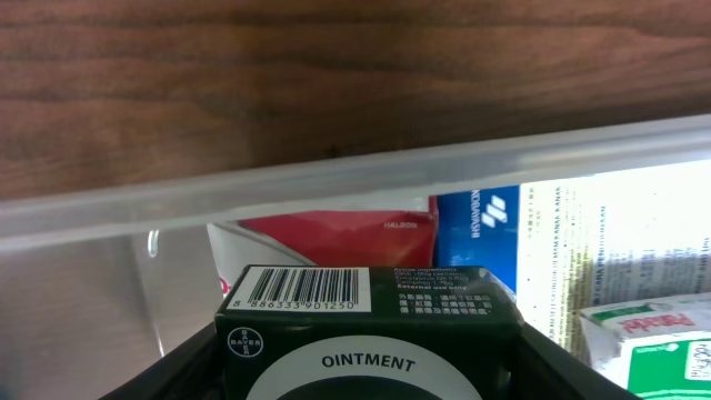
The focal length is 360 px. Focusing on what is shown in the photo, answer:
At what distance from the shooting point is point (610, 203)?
0.122 meters

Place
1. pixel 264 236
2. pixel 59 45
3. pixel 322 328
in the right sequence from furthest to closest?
pixel 59 45
pixel 264 236
pixel 322 328

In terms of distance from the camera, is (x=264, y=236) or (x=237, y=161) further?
(x=237, y=161)

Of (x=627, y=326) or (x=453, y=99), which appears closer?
(x=627, y=326)

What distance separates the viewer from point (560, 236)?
0.123 metres

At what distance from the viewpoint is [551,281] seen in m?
0.127

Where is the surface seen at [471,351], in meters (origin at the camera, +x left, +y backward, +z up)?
(-0.023, -0.072, -0.030)

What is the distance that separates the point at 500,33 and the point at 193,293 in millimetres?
166

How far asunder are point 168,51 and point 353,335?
0.413 ft

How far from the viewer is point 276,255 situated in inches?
4.20

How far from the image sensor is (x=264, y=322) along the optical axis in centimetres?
7.0

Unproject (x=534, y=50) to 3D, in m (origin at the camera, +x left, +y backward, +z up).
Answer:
(-0.071, -0.143, 0.060)

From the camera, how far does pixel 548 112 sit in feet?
0.489

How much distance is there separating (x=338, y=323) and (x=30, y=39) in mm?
155

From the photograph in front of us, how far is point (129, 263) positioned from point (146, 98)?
69mm

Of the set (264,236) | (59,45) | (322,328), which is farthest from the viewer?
(59,45)

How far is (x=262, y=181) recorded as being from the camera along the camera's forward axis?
147mm

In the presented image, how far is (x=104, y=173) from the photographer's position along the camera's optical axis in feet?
0.468

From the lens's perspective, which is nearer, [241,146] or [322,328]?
[322,328]

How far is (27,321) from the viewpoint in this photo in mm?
153

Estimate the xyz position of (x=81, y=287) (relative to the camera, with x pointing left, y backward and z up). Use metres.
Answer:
(0.117, -0.152, -0.037)

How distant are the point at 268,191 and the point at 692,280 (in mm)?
162

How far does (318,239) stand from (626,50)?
14.7 centimetres
